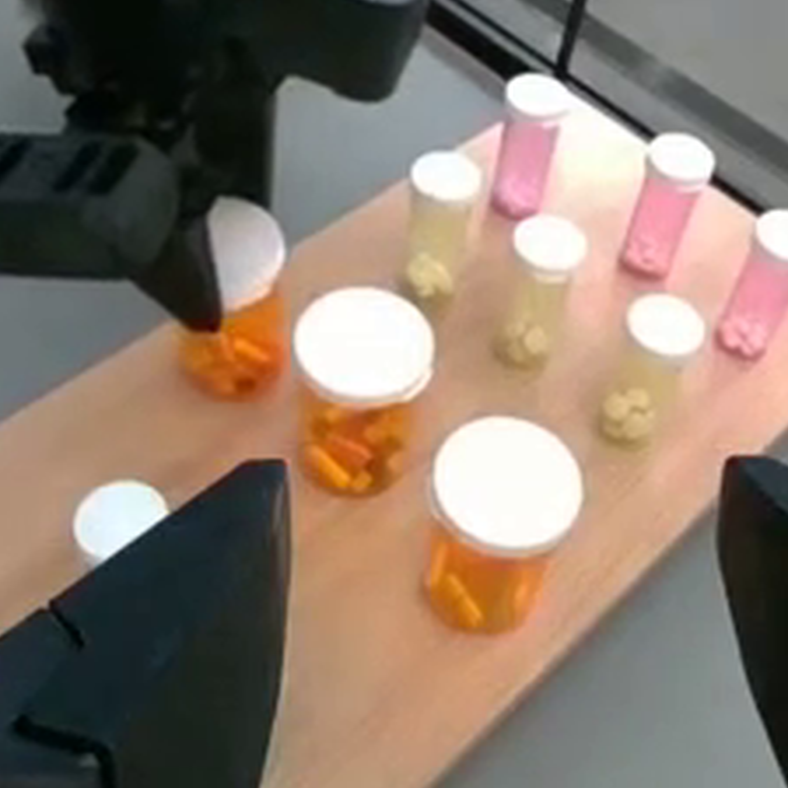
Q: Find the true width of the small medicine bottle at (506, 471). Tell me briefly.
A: 38 millimeters, roughly.
